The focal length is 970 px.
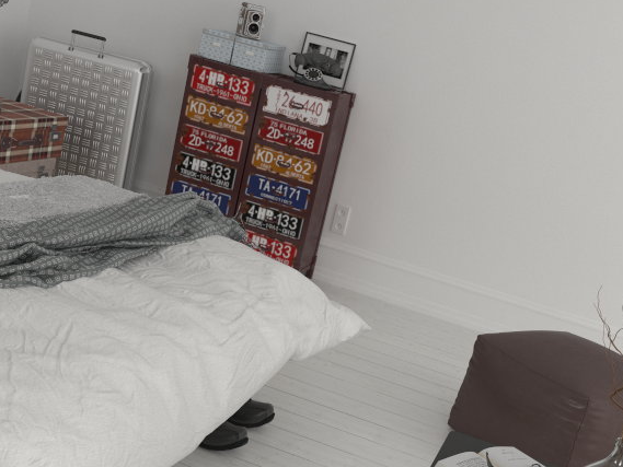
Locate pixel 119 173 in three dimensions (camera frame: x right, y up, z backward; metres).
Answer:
(-0.95, 0.30, -4.88)

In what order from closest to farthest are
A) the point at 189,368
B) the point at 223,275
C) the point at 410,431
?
the point at 189,368
the point at 223,275
the point at 410,431

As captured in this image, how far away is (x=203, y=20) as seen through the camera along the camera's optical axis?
4881 mm

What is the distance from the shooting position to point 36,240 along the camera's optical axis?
2.39m

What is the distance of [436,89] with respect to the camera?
4559mm

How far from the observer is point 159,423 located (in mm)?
2030

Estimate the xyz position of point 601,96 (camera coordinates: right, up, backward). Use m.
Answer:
(1.29, 0.61, -4.33)

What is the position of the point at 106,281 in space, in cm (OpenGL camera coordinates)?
(-51, -12, -246)

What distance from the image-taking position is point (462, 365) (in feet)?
13.4

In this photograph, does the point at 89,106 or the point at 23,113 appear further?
the point at 89,106

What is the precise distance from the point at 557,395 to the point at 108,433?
163 cm

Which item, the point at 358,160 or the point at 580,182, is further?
the point at 358,160

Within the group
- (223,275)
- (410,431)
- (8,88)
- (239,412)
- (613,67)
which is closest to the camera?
(223,275)

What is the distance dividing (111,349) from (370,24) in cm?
291

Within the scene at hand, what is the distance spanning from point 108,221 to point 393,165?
82.1 inches

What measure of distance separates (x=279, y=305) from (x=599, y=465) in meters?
1.07

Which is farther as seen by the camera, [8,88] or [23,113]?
[8,88]

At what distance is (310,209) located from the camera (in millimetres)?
4546

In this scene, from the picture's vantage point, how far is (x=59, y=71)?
4.82 m

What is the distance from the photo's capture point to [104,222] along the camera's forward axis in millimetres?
2845

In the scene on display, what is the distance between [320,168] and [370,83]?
502 millimetres

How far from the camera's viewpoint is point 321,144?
448 cm

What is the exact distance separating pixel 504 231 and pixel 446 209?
29 centimetres
